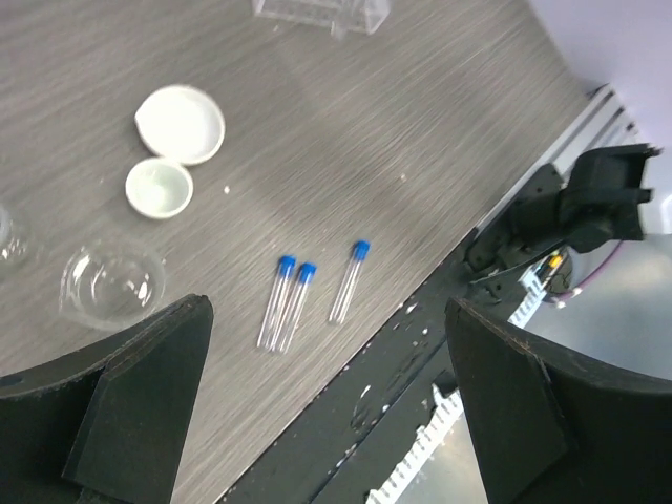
<question>Work out which of the spot at pixel 539,97 and the spot at pixel 558,466 is closer to the camera. Tell me briefly.</question>
<answer>That would be the spot at pixel 558,466.</answer>
<question>Work out which of the spot at pixel 444,34 and the spot at pixel 193,416 is closer to the camera. Tell me briefly.</question>
<answer>That would be the spot at pixel 193,416.</answer>
<question>Work out which of the spot at pixel 561,406 and the spot at pixel 608,66 is closer to the camera. Tell me briefly.</question>
<answer>That would be the spot at pixel 561,406.</answer>
<question>What's the distance to the spot at pixel 349,97 from the camera position? Tell me briefly.</question>
<answer>0.423 metres.</answer>
<question>how far between the spot at pixel 444,34 and the spot at pixel 561,406
Tell me briefly.</question>
<answer>About 0.518 metres apart.</answer>
